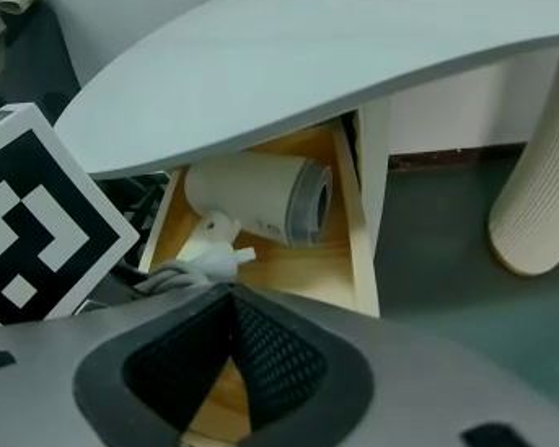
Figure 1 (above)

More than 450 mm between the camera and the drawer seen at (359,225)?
No.
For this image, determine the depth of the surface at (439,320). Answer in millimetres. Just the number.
679
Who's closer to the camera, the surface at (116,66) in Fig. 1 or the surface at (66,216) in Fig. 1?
surface at (66,216) in Fig. 1
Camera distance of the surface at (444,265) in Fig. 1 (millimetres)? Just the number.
746
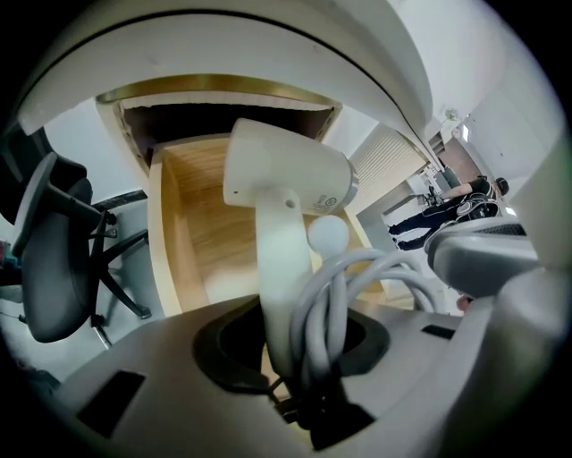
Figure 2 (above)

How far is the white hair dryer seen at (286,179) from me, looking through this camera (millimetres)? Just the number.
90
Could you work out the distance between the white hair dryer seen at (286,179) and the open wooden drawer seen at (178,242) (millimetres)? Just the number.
132
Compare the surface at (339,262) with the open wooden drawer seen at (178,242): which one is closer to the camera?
surface at (339,262)
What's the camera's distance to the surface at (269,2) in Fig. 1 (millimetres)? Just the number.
225
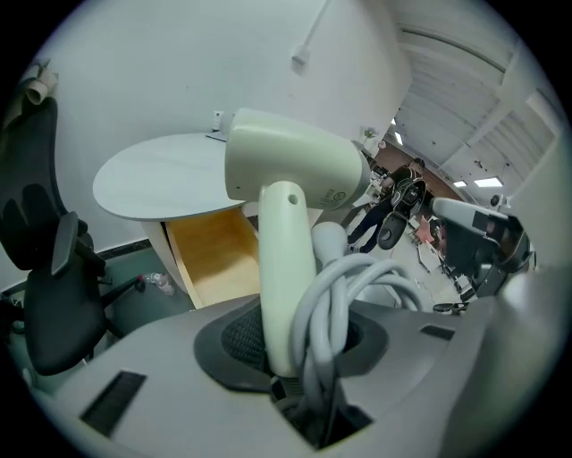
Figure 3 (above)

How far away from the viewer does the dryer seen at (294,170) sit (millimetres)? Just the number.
96
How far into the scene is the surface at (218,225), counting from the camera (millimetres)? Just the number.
441
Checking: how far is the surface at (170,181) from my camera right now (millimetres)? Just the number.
221
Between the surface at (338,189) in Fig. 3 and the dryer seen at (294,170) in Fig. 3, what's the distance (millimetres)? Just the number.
43
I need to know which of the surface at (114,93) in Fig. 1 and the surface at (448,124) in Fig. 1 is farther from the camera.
surface at (448,124) in Fig. 1
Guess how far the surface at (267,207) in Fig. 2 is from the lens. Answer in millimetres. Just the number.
83
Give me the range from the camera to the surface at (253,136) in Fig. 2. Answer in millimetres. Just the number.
76
